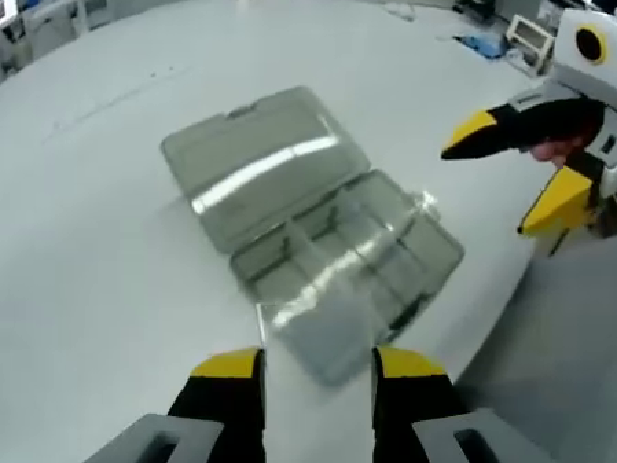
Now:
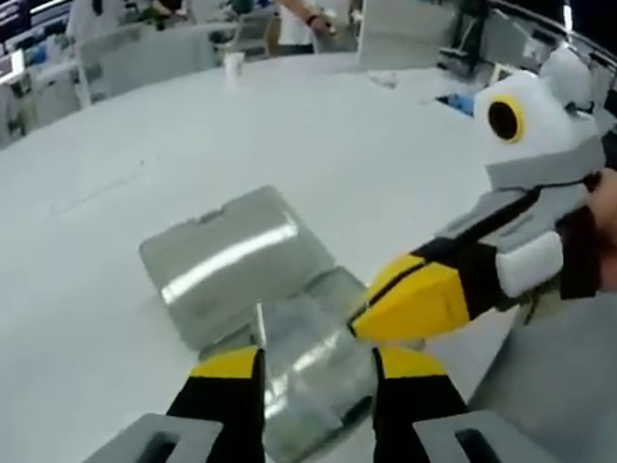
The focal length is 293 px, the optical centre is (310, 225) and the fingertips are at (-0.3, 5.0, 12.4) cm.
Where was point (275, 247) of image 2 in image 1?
[309, 149]
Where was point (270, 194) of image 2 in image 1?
[304, 94]
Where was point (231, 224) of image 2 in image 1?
[262, 121]
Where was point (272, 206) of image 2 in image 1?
[306, 107]
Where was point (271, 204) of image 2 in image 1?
[305, 104]
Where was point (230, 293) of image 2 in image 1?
[263, 191]
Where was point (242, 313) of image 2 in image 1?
[276, 213]
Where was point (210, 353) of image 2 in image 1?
[242, 259]
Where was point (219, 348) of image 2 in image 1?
[252, 250]
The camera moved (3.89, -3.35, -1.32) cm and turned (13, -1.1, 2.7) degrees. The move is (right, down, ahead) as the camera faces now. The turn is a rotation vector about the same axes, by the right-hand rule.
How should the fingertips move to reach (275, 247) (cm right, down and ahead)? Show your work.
In image 1: (309, 149)
Lens distortion: small
Corrected for the turn = (309, 149) rotated by (-13, 1.1, -2.7) degrees = (313, 217)
Shift in x = 313 - 275 = 38 px
Pixels from centre = 313 - 310 = 3 px
Depth = (focal length × move right - pixels from centre × move ahead) / shift = (293 × 3.89 - 3 × (-1.32)) / 38 = (1139.77 - (-3.96)) / 38 = 1143.73 / 38 = 30.1 cm
Right of the camera = (x - centre x) × depth / focal length = (275 - 310) × 30.1 / 293 = -3.6 cm
Down from the camera = (y - centre y) × depth / focal length = (247 - 225) × 30.1 / 293 = 2.3 cm
Offset = (right, down, depth) - fingertips = (-3.6, 2.3, 30.1) - (-0.3, 5.0, 12.4) = (-3.3, -2.7, 17.7) cm
If I closed now, would that point be between the fingertips? no
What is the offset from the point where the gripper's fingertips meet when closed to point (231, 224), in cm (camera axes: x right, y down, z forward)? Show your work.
In image 1: (262, 121)
Lens distortion: small
Corrected for the turn = (262, 121) rotated by (-13, 1.1, -2.7) degrees = (267, 194)
Shift in x = 267 - 231 = 36 px
Pixels from centre = 267 - 310 = -43 px
Depth = (focal length × move right - pixels from centre × move ahead) / shift = (293 × 3.89 - (-43) × (-1.32)) / 36 = (1139.77 - 56.76) / 36 = 1083.01 / 36 = 30.1 cm
Right of the camera ≈ -8.3 cm
Down from the camera ≈ -0.1 cm
Offset = (right, down, depth) - fingertips = (-8.3, -0.1, 30.1) - (-0.3, 5.0, 12.4) = (-8.0, -5.1, 17.7) cm
If I closed now, would that point be between the fingertips? no
